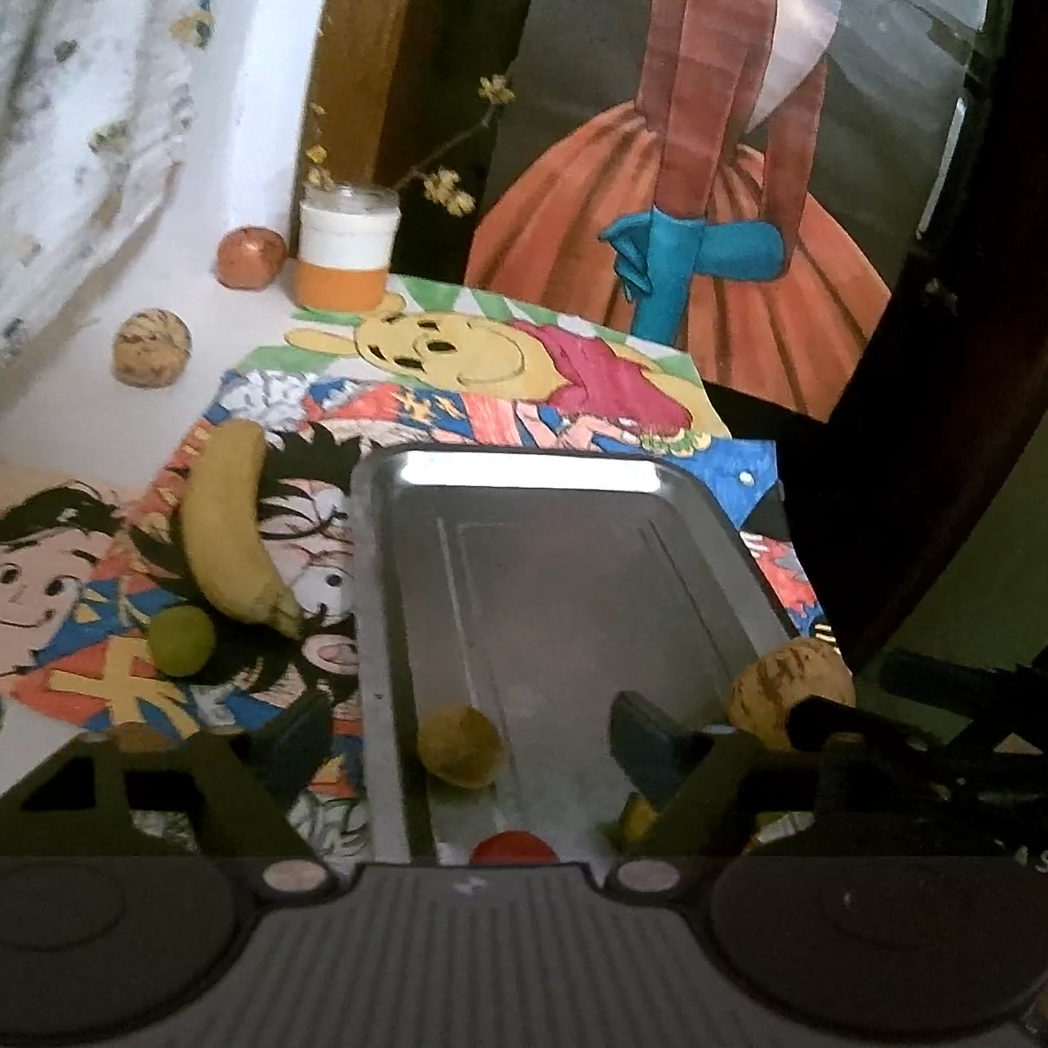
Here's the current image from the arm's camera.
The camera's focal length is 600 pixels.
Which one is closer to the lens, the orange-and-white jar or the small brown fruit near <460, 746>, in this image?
the small brown fruit
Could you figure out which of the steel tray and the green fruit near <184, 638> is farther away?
the steel tray
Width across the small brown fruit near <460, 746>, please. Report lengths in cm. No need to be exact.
approx. 3 cm
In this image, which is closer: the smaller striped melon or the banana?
the banana
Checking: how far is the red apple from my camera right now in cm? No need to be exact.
approx. 47 cm
